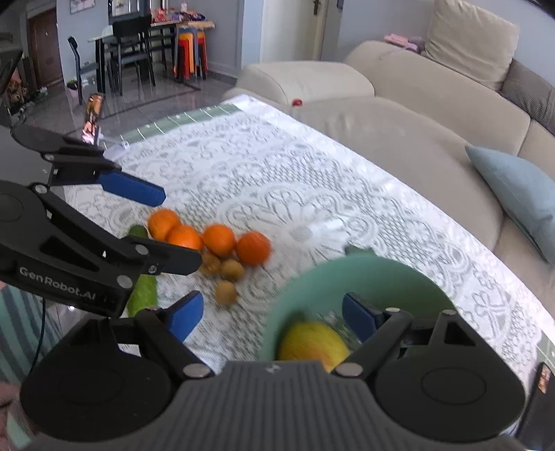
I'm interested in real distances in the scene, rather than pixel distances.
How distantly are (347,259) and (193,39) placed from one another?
274.5cm

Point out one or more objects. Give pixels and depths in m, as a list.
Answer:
- cucumber [143,292]: 0.247 m
- yellow fruit [311,342]: 0.202 m
- stand [118,151]: 0.493 m
- bowl [364,273]: 0.248 m

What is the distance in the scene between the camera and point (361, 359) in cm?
5.9

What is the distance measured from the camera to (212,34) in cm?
206.0

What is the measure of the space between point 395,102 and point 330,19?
6.871 ft

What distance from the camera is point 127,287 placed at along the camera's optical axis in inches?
3.45

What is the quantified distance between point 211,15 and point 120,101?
1296mm

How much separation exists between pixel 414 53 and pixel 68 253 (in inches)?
56.22

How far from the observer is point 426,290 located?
22.6 cm

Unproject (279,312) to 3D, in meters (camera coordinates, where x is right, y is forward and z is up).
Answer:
(0.004, 0.207, -0.064)

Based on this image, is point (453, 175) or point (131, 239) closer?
point (131, 239)

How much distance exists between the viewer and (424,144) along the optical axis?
0.631m

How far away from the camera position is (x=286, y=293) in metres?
0.213

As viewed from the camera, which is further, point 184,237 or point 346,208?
point 346,208

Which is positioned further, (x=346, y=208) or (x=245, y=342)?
(x=346, y=208)

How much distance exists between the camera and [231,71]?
2186mm

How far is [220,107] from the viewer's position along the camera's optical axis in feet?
2.300

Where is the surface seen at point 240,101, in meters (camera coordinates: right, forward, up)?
(-0.105, 0.742, 0.418)
